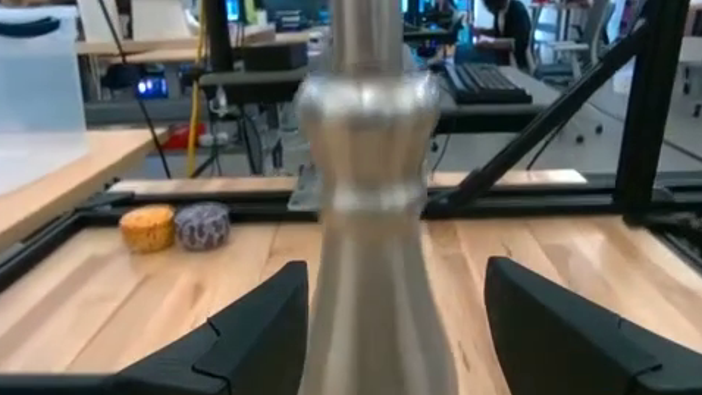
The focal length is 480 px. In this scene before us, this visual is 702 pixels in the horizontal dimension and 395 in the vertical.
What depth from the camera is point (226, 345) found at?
65 mm

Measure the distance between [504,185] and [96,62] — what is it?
91.57 inches

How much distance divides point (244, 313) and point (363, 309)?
2.0 cm

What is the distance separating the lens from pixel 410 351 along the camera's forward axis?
0.269 ft

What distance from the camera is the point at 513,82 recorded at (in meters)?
1.156

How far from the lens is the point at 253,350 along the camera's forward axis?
0.064 metres

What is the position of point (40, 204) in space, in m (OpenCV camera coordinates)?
(-0.459, 0.011, 0.706)

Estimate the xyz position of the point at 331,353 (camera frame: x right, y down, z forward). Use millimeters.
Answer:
(-4, 28, 84)

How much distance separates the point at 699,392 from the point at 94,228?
718 millimetres

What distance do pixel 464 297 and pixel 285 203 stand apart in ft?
0.961

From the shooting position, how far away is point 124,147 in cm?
98.3

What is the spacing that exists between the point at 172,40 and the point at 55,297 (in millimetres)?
1897

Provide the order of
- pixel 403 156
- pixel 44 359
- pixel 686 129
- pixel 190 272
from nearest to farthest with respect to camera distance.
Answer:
1. pixel 403 156
2. pixel 44 359
3. pixel 190 272
4. pixel 686 129

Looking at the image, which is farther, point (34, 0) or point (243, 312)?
point (34, 0)

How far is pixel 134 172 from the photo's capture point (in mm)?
972

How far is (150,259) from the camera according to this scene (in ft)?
1.806

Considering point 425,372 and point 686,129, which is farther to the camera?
point 686,129

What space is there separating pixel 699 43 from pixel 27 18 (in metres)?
5.257

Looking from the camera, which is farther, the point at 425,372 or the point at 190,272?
the point at 190,272

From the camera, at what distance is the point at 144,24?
211.2 centimetres

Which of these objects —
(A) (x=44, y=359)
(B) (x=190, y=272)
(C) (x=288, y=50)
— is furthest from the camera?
(C) (x=288, y=50)

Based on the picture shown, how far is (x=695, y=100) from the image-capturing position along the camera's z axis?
449.1 centimetres

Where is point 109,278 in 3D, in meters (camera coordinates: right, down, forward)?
(-0.260, 0.087, 0.514)
